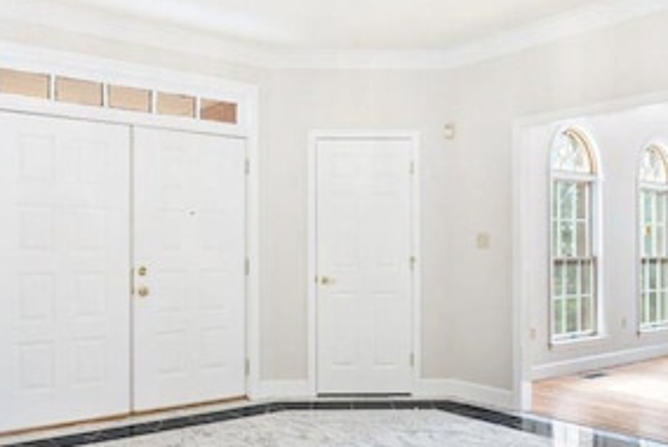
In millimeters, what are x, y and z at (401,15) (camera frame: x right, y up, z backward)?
(441, 1341, -4564)

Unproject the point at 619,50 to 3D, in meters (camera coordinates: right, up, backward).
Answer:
(1.75, 1.05, -4.26)

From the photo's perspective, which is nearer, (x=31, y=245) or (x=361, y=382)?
(x=31, y=245)

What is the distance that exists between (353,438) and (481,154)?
2256 millimetres

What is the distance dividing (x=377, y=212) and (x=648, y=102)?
2.05 m

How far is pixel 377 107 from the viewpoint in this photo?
5381 mm

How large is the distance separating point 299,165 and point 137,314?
161 centimetres

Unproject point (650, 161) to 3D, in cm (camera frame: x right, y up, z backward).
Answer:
(353, 68, -771)

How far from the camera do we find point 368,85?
212 inches

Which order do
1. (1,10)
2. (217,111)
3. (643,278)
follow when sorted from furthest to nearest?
(643,278) → (217,111) → (1,10)

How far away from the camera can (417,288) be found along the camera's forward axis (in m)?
5.31

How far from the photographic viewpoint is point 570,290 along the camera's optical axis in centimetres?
682

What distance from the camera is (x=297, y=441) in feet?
13.5

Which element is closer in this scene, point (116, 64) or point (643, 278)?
point (116, 64)

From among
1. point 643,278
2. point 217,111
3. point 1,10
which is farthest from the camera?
point 643,278

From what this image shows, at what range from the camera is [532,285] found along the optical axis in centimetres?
489

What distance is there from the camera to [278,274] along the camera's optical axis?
528 centimetres

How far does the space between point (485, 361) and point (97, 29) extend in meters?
3.51

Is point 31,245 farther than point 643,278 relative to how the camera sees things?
No

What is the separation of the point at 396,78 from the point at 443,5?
3.43ft

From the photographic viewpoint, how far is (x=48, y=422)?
438 centimetres

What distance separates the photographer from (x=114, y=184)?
15.2 ft

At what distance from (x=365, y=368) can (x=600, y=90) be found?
2.57 m
